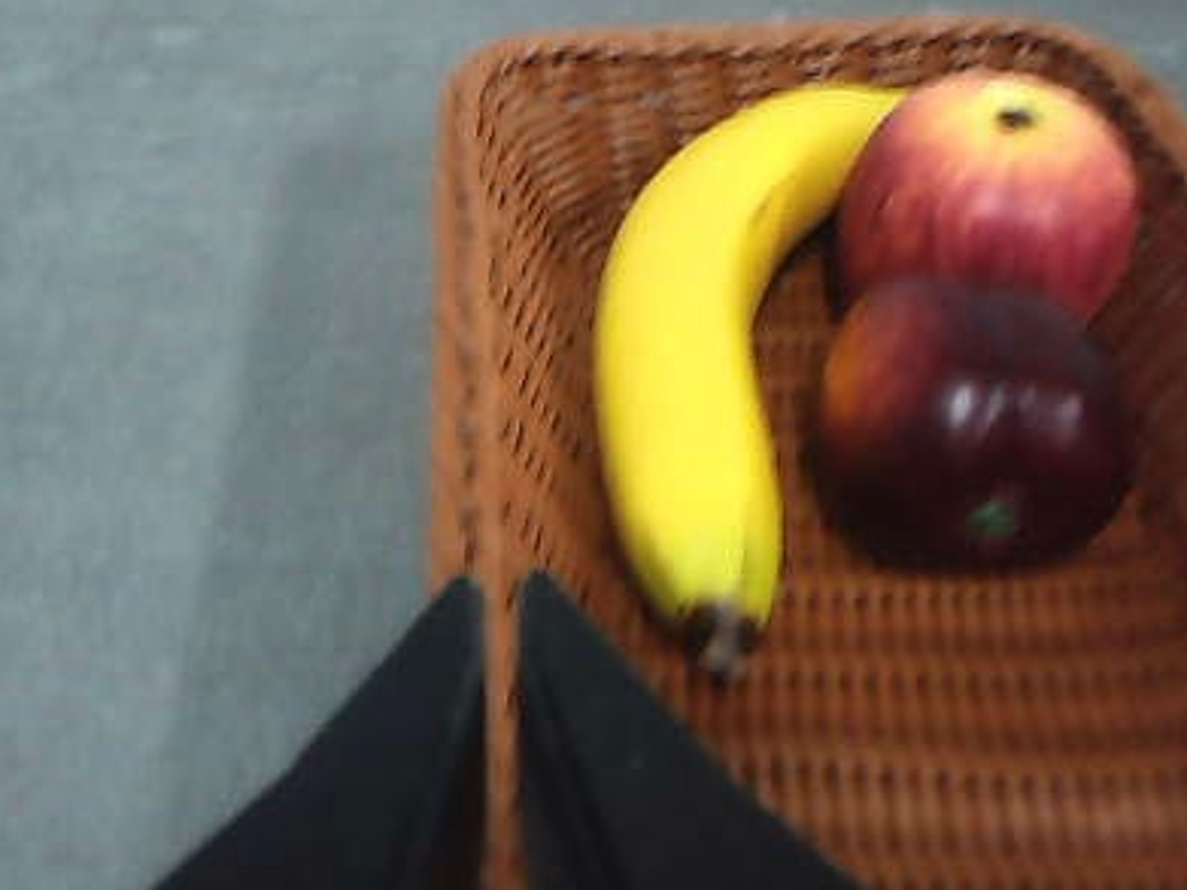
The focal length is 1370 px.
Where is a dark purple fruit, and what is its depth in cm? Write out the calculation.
Pixel: (972, 423)
Opposite edges: (962, 569), (984, 288)
Size in pixels = sqrt((984 - 962)^2 + (569 - 288)^2) = 282 px
Actual size: about 6.1 cm
Distance = focal length * actual size / size in pixels = 1370 * 6.1 / 282 = 29.6 cm
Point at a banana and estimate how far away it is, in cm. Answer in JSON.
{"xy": [681, 375], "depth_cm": 30.4}
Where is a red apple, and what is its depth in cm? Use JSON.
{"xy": [991, 183], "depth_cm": 32.3}
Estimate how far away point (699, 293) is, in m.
0.326
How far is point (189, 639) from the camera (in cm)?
30.7
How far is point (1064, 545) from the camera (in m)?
0.295
